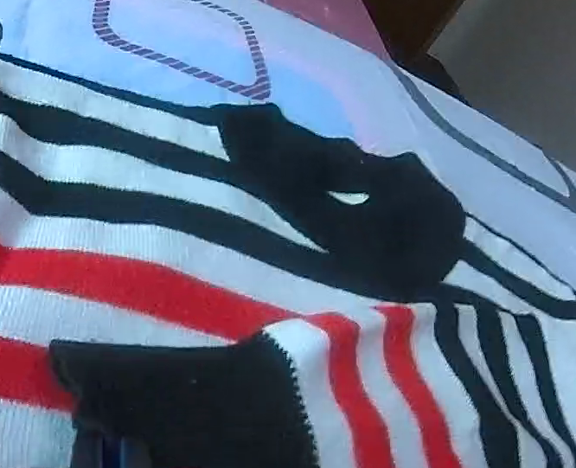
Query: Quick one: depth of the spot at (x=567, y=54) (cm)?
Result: roughly 277.4 cm
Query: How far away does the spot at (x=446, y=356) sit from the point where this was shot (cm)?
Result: roughly 26.0 cm
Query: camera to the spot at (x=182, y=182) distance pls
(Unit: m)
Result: roughly 0.251 m
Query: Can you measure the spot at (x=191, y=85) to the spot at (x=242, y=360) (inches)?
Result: roughly 6.9 in
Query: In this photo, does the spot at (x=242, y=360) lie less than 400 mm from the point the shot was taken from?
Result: yes
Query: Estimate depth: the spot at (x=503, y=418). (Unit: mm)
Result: roughly 251 mm
